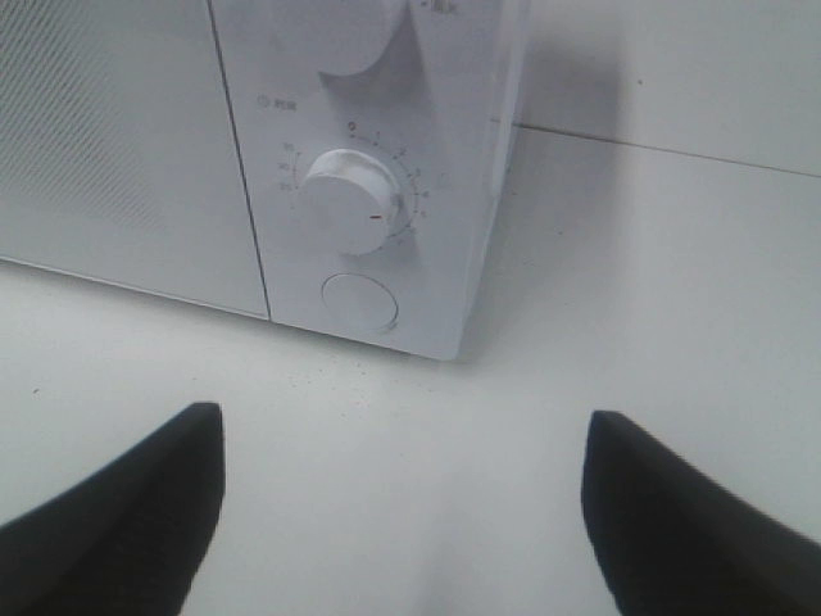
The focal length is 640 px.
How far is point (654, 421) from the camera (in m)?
0.30
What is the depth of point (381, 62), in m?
0.20
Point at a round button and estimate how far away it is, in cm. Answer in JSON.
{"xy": [361, 304], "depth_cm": 28.3}
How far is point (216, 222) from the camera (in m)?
0.27
